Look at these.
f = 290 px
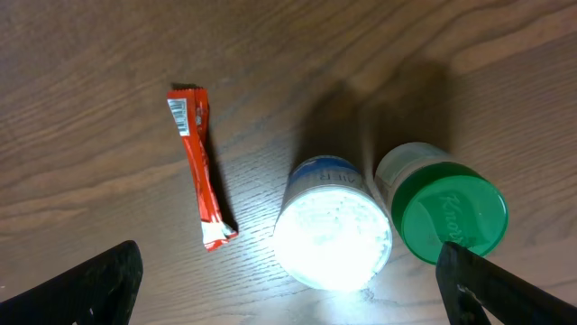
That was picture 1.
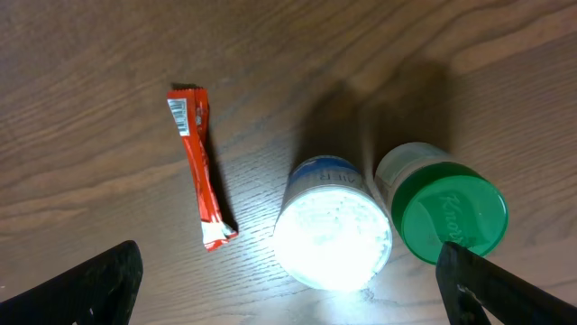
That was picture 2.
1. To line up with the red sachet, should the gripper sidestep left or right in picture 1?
left
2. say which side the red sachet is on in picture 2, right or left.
left
